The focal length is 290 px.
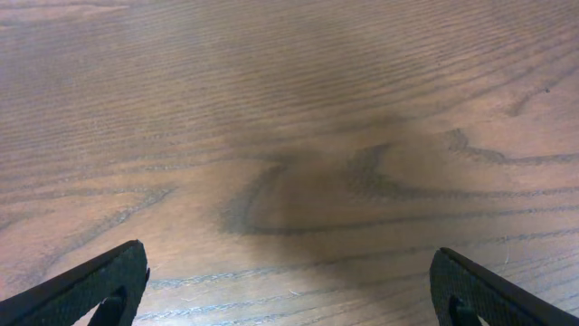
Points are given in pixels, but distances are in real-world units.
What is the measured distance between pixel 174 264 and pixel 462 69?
26.4 centimetres

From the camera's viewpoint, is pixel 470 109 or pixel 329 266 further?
pixel 470 109

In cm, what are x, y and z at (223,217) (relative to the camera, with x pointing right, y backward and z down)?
(-4.4, -20.1, 3.8)

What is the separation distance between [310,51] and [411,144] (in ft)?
0.36

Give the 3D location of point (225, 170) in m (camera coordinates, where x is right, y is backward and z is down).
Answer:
(-0.044, -0.213, 0.006)

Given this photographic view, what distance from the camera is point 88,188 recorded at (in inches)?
8.28

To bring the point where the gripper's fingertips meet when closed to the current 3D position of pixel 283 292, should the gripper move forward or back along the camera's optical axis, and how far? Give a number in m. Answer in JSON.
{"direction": "forward", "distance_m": 0.091}

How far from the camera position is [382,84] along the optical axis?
0.23 m

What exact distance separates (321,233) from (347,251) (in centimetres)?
2.0

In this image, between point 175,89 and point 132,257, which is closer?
point 132,257

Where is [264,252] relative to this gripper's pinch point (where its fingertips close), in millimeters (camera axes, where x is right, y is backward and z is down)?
(-14, -99, 25)

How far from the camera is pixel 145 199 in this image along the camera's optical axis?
8.14 inches

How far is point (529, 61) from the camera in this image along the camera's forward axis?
0.24m

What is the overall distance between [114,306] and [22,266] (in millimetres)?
171

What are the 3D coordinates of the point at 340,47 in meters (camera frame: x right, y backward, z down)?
(0.045, -0.246, -0.096)

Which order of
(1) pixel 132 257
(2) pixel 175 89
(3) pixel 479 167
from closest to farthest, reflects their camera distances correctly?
(1) pixel 132 257, (3) pixel 479 167, (2) pixel 175 89

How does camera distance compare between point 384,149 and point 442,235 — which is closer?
point 442,235

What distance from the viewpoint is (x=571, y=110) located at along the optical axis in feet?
0.73

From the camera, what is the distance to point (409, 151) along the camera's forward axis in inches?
8.45

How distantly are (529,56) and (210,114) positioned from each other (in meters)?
0.27

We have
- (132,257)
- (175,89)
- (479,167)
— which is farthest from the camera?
(175,89)

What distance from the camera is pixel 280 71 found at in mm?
240

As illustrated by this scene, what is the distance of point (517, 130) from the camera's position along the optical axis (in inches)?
8.59

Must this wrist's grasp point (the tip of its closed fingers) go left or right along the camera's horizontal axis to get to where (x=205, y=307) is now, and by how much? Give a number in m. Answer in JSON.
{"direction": "left", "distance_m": 0.051}

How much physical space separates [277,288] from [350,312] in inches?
1.88

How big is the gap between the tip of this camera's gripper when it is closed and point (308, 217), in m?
0.11

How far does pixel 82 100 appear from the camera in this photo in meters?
0.23
